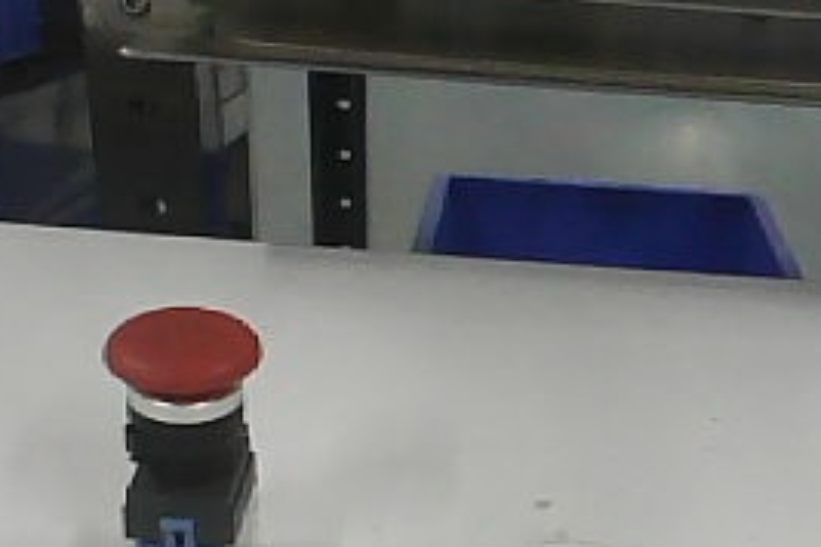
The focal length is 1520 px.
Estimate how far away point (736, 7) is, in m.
0.542
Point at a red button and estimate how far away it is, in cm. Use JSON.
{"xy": [179, 354], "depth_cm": 37.9}
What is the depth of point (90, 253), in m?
0.563
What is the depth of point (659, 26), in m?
0.557
